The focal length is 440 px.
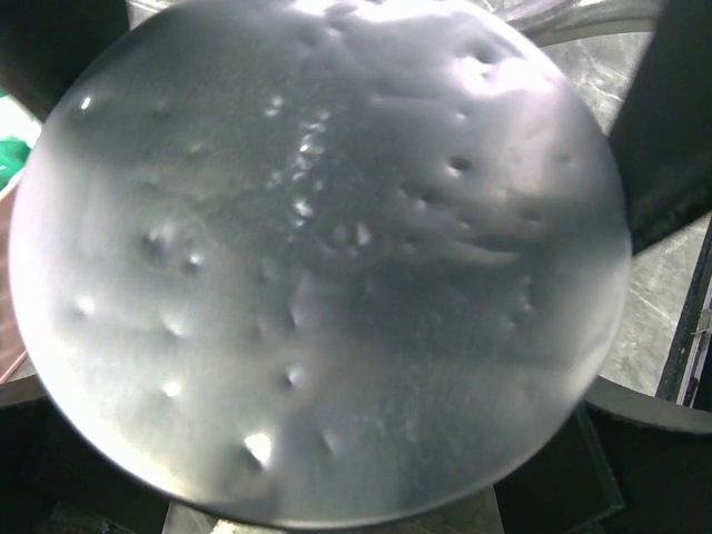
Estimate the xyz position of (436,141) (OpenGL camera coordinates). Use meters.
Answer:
(0.012, 0.018, -0.063)

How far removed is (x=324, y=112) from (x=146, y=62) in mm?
29

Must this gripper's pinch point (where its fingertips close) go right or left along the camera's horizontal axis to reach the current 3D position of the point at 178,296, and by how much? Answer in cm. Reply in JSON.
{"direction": "left", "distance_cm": 1.6}

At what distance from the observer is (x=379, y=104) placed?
64 millimetres

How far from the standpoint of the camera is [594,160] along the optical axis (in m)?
0.063

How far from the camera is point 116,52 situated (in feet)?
0.215

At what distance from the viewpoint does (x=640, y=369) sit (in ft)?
0.488

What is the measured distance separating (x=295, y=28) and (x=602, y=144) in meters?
0.050

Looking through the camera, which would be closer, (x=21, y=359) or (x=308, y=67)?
(x=308, y=67)

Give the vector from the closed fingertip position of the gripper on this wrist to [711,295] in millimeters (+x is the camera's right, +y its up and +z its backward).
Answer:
(139, 8, -11)

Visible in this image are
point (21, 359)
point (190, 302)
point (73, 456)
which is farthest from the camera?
point (21, 359)

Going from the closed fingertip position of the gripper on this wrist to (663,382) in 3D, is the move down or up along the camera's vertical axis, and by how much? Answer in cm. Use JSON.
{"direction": "down", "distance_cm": 2.1}

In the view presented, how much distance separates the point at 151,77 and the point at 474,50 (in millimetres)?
50

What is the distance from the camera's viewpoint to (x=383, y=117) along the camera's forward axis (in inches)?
2.51

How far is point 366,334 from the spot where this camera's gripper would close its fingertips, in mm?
95

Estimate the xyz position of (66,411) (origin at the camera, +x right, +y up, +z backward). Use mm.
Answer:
(-34, -17, -50)

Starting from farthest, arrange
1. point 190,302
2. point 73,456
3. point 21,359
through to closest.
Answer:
point 21,359
point 73,456
point 190,302

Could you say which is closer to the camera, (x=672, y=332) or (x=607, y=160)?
(x=607, y=160)

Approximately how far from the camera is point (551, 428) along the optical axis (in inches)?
2.07

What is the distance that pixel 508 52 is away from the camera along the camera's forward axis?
0.221 ft

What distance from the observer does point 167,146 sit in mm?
61

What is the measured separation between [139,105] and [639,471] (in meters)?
0.086

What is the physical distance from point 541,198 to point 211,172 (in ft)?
0.151

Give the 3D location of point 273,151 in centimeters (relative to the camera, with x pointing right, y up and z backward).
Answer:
(-1.2, 1.7, -6.2)

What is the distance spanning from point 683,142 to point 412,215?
0.034 m

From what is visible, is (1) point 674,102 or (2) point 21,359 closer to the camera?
(1) point 674,102

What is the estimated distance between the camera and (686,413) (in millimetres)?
66
